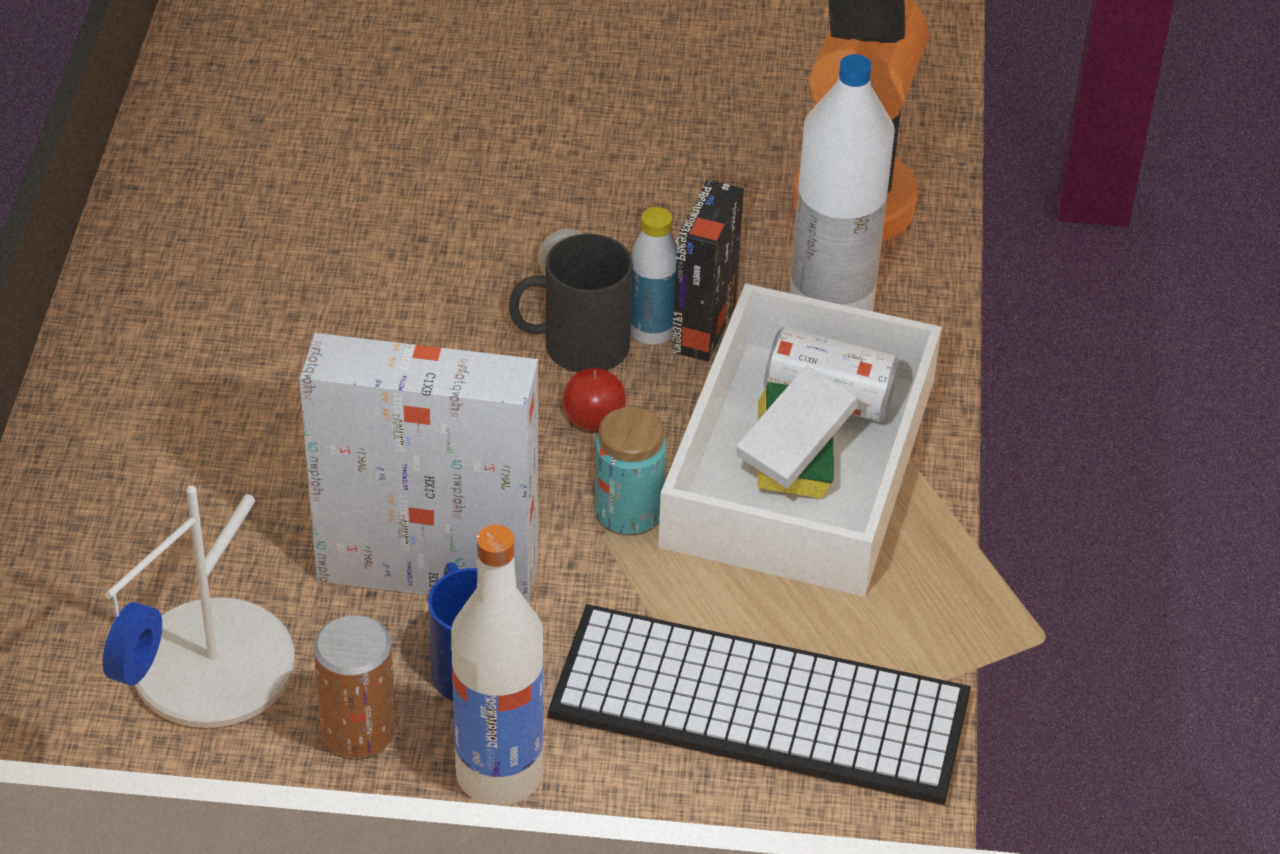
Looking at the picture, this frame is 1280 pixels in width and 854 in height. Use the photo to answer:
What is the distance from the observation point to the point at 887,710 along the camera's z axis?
2.460 meters

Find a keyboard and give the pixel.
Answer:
(762,703)

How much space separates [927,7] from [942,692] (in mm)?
1034

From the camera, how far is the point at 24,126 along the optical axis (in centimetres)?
442.6

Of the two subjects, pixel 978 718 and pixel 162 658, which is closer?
pixel 162 658

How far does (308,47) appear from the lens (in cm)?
313.0

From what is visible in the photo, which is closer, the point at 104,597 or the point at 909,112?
the point at 104,597

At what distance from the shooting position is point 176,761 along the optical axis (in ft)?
7.943

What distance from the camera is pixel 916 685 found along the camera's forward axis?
2.484m

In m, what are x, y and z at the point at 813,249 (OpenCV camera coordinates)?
(0.172, -0.176, 2.755)

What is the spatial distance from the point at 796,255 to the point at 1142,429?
1.365 meters

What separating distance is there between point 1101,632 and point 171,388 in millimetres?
1508

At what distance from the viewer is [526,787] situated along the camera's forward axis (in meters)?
2.394

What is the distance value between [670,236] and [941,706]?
0.562m

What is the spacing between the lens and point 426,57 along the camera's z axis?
312.3 centimetres

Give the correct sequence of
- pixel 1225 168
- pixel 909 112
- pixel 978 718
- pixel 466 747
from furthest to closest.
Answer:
pixel 1225 168 > pixel 978 718 > pixel 909 112 > pixel 466 747

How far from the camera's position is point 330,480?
2.469m

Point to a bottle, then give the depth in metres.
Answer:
[654, 278], 2.742 metres

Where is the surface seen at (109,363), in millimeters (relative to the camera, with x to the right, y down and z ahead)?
(-529, -63, 2766)
